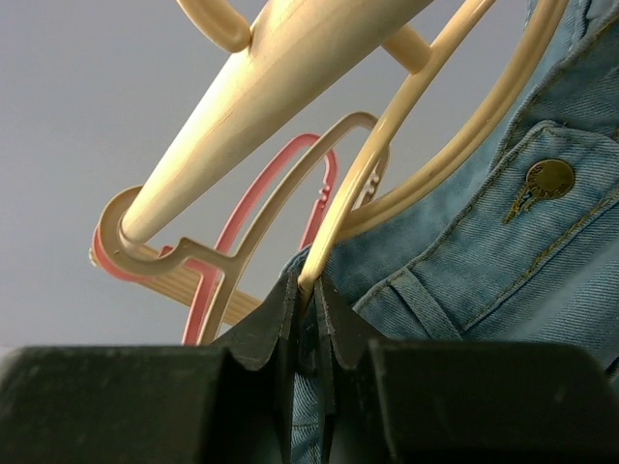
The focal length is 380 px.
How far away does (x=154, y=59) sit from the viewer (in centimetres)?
49.8

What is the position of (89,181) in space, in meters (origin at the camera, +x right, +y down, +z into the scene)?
(-0.303, -0.069, 0.525)

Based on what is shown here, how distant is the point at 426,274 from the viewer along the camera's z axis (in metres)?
0.19

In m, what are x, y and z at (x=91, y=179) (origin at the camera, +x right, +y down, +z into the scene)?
(-0.300, -0.071, 0.524)

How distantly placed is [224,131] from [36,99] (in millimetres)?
510

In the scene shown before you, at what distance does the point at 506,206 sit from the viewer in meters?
0.18

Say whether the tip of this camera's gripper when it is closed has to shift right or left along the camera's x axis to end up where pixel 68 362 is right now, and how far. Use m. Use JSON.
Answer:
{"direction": "left", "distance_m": 0.018}

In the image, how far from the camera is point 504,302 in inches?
7.28

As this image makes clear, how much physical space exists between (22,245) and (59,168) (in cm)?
12.6

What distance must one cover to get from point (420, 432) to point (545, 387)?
0.037ft

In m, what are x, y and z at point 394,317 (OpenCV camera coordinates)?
(0.043, 0.043, 0.187)

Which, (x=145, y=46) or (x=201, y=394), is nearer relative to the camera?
(x=201, y=394)

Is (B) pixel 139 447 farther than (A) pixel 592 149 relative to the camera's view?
No

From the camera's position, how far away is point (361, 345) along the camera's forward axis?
80 mm

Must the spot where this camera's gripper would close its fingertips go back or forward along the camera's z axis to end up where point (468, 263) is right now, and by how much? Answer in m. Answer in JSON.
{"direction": "forward", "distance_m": 0.038}

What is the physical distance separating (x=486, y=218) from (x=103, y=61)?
51.9 cm

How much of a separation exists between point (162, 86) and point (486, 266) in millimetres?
474

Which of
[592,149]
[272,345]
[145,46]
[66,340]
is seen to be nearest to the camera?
[272,345]

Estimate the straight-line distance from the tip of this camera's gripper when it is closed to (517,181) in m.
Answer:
0.12

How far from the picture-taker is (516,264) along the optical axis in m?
0.18

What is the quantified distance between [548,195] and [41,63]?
0.60 m

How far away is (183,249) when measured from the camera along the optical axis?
33.5 cm

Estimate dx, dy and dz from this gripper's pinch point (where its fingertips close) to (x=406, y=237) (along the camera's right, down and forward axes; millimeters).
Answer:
(54, -15, 46)

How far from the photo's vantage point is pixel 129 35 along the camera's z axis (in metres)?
0.49

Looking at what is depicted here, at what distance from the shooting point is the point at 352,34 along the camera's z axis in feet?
0.31

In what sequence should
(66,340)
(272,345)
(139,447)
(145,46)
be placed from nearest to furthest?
(139,447) → (272,345) → (145,46) → (66,340)

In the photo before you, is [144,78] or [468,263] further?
[144,78]
